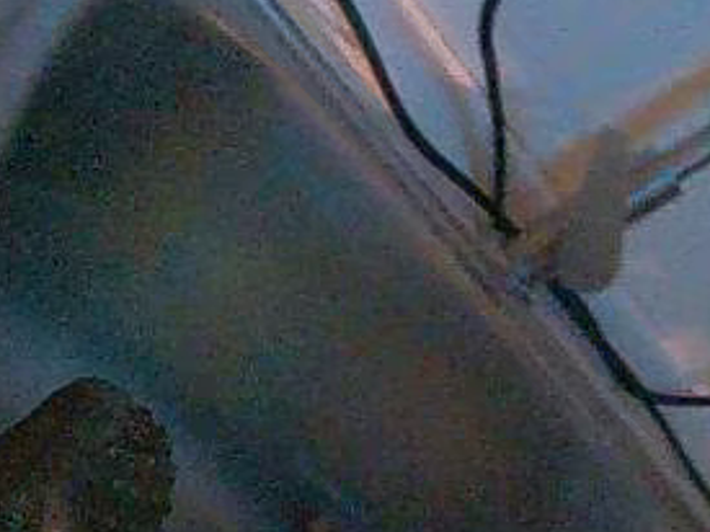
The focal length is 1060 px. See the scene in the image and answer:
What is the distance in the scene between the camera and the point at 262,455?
462 millimetres

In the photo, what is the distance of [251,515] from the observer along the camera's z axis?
0.452m

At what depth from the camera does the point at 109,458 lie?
0.291 feet

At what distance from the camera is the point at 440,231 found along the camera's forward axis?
0.429 m

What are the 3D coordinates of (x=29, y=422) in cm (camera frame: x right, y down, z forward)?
(-2.7, 1.3, 8.7)

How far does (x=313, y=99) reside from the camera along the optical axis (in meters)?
0.388

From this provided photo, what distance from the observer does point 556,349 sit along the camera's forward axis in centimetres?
47.2

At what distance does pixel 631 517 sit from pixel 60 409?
0.451 meters

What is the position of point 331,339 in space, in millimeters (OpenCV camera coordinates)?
(-10, 32, 446)

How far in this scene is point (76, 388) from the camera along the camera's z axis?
0.306 ft

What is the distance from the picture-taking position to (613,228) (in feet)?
1.490

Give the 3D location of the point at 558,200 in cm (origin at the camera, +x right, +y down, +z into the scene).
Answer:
(9.6, -3.0, 49.8)

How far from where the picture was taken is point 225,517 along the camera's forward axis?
0.437 metres
